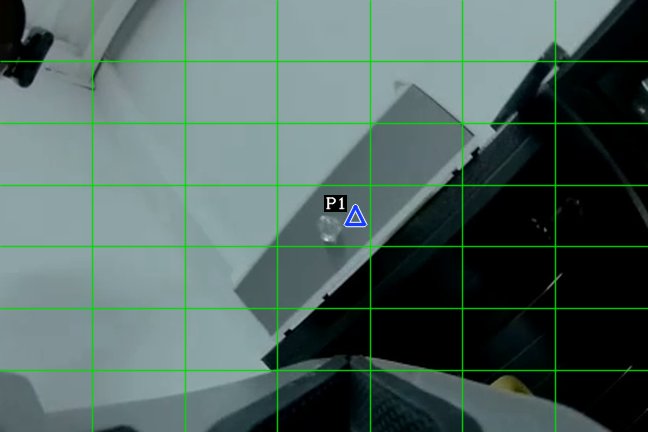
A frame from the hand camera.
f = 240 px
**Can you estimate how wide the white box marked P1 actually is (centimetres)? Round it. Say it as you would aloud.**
seven centimetres

